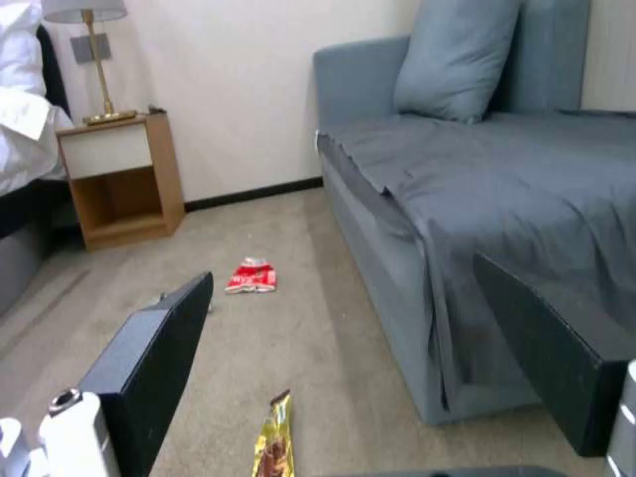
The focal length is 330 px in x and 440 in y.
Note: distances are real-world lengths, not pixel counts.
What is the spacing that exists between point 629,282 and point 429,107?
926 millimetres

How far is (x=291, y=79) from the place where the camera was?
1799 mm

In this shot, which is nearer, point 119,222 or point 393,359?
point 393,359

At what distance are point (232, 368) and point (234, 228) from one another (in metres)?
0.866

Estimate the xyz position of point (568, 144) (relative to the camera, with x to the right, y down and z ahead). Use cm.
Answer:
(53.5, -14.5, 68.9)

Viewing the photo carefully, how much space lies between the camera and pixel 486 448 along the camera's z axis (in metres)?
0.528

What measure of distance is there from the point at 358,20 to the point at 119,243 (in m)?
1.507

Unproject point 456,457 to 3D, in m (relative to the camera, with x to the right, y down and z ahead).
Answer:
(0.225, 0.271, 0.524)

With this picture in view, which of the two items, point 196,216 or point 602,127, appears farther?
point 196,216

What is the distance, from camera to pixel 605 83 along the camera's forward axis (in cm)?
96.8

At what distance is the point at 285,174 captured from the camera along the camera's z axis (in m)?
1.923

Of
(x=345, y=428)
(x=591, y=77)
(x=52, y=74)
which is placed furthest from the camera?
(x=52, y=74)

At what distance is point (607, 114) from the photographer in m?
0.872

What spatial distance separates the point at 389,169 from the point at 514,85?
73.4cm

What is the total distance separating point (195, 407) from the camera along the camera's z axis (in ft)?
2.245

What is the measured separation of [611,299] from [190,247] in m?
1.392

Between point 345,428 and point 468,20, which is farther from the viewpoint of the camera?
point 468,20

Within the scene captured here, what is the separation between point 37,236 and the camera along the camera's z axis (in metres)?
1.474

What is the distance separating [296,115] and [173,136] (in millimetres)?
682

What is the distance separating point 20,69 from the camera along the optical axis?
1456 millimetres

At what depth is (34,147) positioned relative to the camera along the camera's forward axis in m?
1.249

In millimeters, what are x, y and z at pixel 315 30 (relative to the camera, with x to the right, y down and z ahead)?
(-13, -827, 1753)

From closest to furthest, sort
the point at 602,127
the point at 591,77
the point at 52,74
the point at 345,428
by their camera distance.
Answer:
1. the point at 345,428
2. the point at 602,127
3. the point at 591,77
4. the point at 52,74
